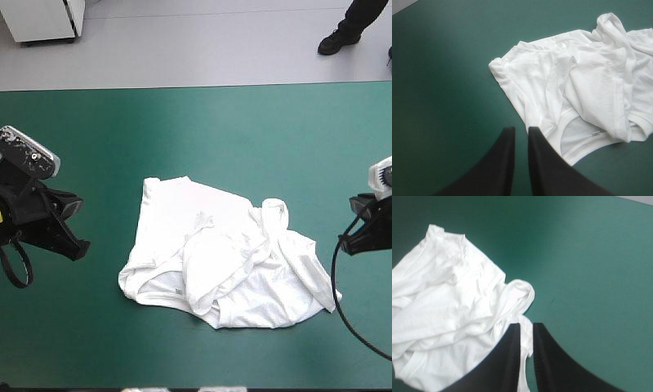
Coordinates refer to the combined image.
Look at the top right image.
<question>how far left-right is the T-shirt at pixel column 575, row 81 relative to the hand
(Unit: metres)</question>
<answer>0.120m right</answer>
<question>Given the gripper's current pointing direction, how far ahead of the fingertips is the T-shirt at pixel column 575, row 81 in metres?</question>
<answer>0.313m</answer>
